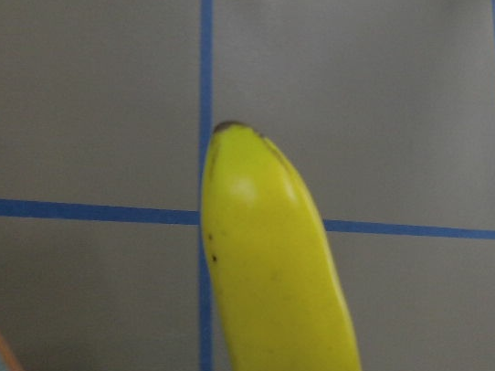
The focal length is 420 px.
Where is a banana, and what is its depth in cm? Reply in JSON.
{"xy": [288, 329], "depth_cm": 11.6}
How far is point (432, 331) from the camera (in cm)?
40.1
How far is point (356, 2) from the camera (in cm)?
41.3
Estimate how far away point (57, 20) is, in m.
0.280
